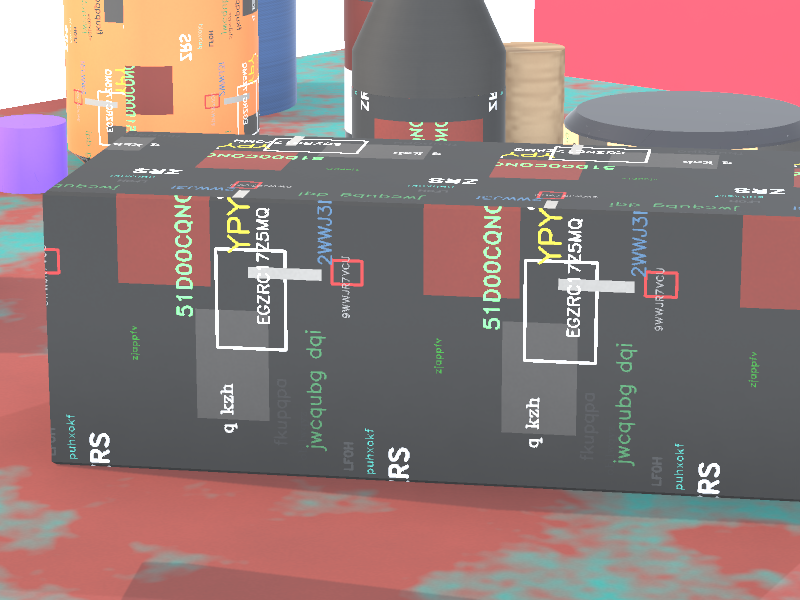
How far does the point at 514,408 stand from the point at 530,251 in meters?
0.037

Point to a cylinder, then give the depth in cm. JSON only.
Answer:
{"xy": [32, 153], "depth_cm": 89.6}

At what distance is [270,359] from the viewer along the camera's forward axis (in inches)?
23.29

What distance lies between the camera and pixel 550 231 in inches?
22.59

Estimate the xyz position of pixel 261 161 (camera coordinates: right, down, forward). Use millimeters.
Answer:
(-34, -34, 624)

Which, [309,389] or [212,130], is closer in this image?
[309,389]

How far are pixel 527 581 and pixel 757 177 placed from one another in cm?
12.8

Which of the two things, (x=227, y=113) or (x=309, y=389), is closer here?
(x=309, y=389)

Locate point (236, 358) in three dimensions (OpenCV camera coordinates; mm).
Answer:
(-38, 14, 593)

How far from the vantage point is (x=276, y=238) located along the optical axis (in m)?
0.584

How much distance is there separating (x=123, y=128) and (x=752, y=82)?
17.21 inches

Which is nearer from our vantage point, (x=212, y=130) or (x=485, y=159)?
(x=485, y=159)

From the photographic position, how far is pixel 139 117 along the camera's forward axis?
91.7 cm

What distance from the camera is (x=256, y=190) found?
1.941 feet

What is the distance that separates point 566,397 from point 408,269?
4.6cm

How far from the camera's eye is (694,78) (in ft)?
4.202

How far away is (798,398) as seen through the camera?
57.5 centimetres

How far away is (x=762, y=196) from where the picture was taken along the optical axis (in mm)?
585
